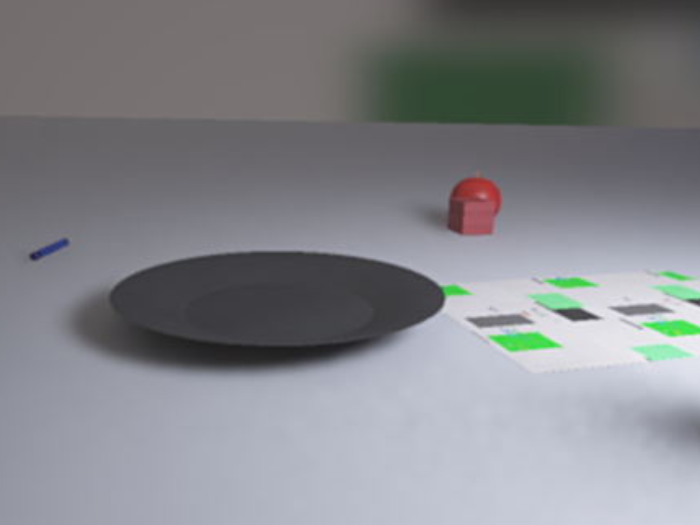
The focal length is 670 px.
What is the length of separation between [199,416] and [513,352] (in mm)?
225

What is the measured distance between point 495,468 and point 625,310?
309 millimetres

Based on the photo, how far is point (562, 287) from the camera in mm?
646

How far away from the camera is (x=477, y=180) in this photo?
3.077ft

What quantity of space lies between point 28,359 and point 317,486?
238 millimetres

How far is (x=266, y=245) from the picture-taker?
79.1 cm

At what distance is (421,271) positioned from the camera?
0.692 metres

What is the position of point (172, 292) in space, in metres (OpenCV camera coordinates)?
(-0.149, 0.025, 0.558)

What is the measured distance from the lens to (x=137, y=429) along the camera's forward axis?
0.349m

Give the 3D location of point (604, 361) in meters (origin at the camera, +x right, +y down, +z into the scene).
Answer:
(0.172, 0.067, 0.466)

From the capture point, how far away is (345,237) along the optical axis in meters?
0.850

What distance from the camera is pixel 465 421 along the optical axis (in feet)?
1.221

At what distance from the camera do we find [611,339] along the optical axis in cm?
50.8

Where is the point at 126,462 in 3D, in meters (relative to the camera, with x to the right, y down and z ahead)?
(-0.107, 0.095, 0.317)

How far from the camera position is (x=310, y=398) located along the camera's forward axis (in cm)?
39.3
